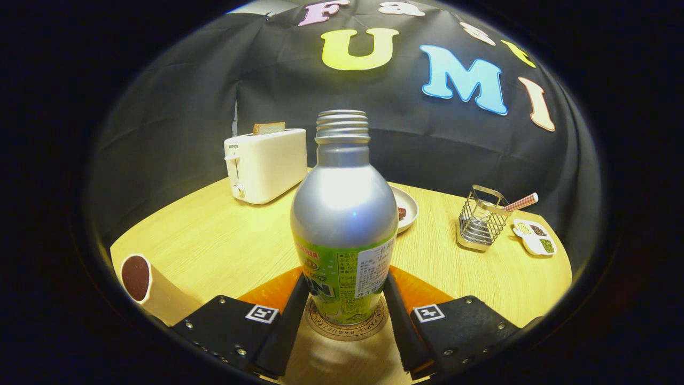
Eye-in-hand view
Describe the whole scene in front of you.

A silver and green metal bottle stands on a round coaster between my gripper fingers on a light wooden table. Behind it are a white toaster with bread in it, a plate, a wire basket and a small white divided dish. Colorful letters hang on a black cloth backdrop.

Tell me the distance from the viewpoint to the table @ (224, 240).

253 millimetres

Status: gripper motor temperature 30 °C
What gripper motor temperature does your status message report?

30 °C

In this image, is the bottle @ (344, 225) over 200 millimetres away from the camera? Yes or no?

no

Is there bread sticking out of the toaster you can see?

Yes, a slice of bread is sticking out of the top.

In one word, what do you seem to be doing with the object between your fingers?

Grasping

